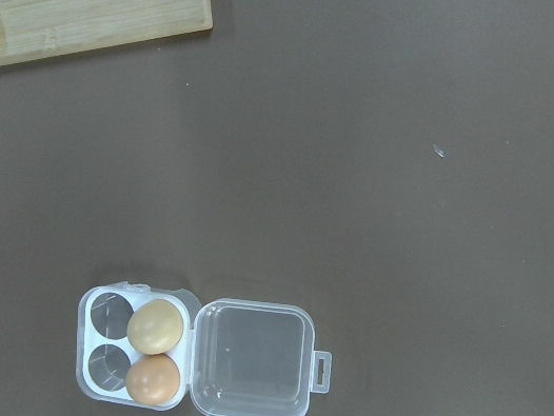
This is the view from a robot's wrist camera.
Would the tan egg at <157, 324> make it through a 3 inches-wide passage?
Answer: Yes.
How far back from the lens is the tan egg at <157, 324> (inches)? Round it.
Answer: 15 inches.
